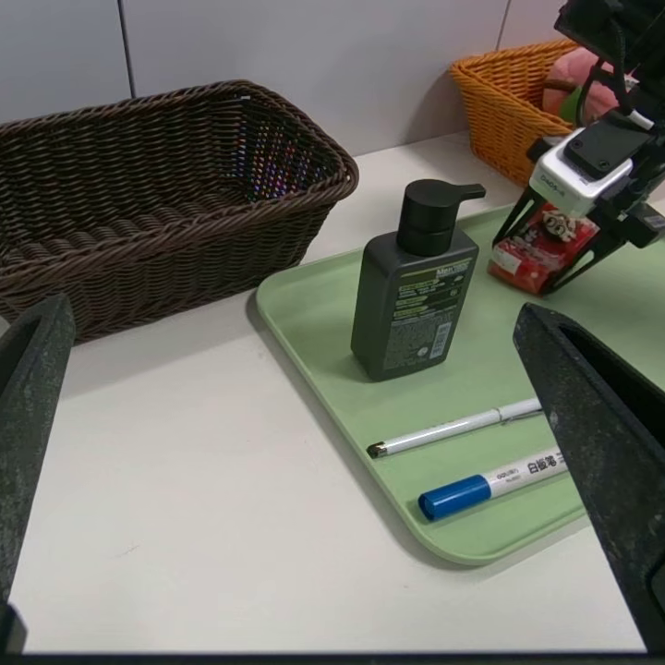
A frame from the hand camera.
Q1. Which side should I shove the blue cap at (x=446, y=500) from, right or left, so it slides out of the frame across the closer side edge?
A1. Left

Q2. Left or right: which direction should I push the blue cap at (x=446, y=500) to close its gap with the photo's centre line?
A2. Left

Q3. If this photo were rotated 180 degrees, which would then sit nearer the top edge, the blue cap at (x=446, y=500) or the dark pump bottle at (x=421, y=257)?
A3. The blue cap

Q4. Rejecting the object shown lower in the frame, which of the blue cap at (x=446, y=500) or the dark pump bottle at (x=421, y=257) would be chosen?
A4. The dark pump bottle

